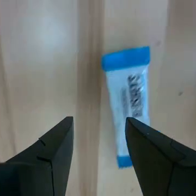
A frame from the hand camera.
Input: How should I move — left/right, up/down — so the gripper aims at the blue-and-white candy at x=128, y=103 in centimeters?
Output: 1.9 cm right, 0.7 cm up
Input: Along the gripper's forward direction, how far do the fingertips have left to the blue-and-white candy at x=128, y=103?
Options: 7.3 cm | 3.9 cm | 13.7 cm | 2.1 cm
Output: 2.1 cm
